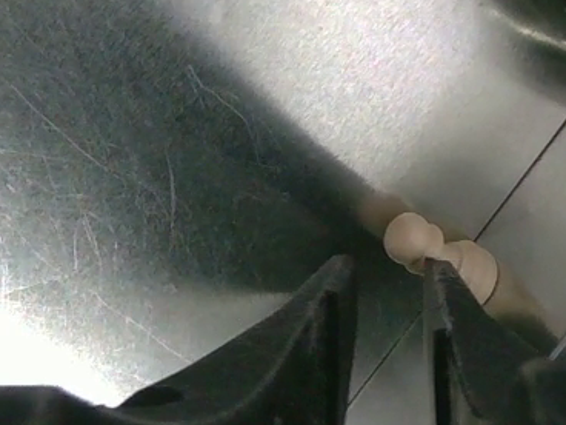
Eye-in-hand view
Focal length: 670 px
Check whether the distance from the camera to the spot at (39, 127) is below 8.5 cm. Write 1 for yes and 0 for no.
0
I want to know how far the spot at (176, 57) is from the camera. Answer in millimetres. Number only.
124
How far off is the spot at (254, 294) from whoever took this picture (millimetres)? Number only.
151
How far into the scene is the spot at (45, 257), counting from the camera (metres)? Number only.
0.133
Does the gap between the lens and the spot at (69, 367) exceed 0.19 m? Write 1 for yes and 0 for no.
0
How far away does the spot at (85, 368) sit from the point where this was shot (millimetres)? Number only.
146
